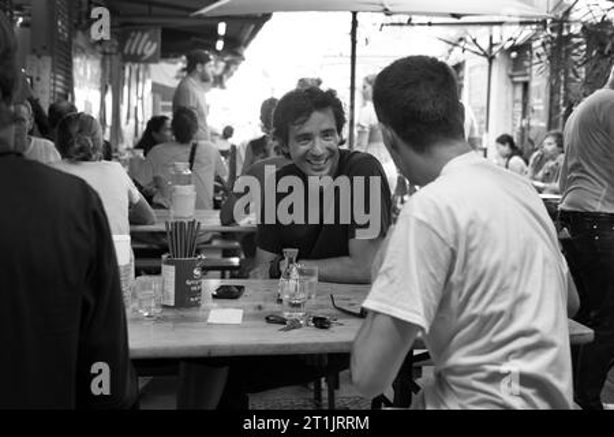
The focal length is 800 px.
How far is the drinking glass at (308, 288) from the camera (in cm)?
267.2
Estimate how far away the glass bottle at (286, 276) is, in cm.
267.4
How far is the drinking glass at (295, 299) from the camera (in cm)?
256.1
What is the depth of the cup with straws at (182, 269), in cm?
252.1
